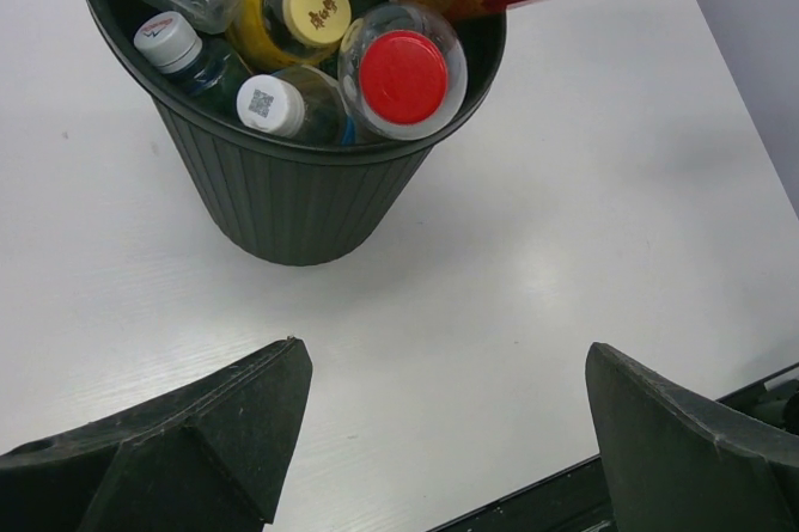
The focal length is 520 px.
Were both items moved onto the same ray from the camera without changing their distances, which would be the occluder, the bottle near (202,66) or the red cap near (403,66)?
the red cap
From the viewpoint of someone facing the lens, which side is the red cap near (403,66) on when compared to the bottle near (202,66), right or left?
left
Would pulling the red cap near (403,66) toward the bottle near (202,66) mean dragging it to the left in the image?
yes
